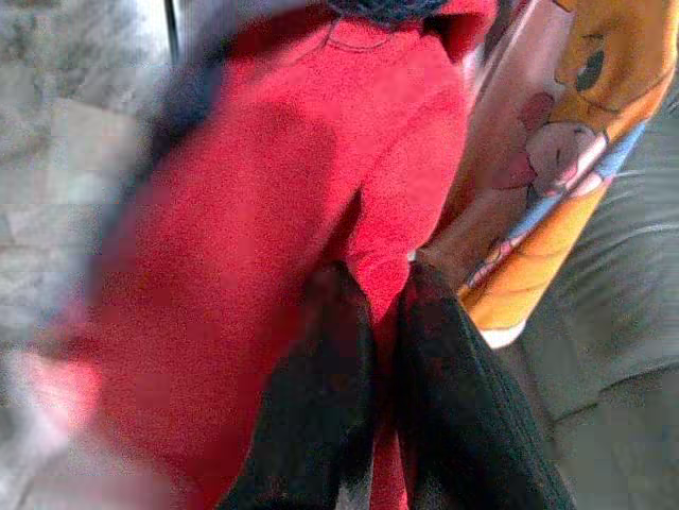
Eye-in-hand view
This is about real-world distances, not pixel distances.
The vector from the point at (421, 112) to the point at (405, 296) has a length of 0.038 m.
The vector from the point at (380, 105) to the point at (310, 137) has a length of 0.016 m.
The vector from the point at (629, 257) to the point at (444, 133) has a length of 0.501 m.
The distance from the camera to the point at (444, 133) is 0.088 m.
In the depth comparison of the point at (310, 137) and the point at (629, 257), the closer one is the point at (310, 137).
The point at (410, 338) has a depth from the camera of 0.068 m.
By my estimate, the point at (380, 105) is 0.086 m from the camera.
Along the camera's viewing axis, the point at (421, 112) is 0.087 m out.
